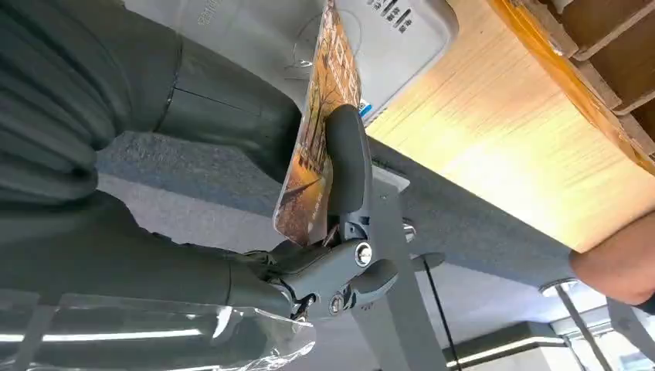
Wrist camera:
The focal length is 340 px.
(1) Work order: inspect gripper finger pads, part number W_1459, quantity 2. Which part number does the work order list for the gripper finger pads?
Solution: W_1459
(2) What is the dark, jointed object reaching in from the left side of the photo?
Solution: It is a robotic gripper with dark grey fingers.
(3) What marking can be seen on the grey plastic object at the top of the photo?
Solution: It has a group of short dark slots near its corner.
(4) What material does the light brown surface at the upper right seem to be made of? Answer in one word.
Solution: Wood
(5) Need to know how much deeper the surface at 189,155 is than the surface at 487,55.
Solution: 104.9 cm.
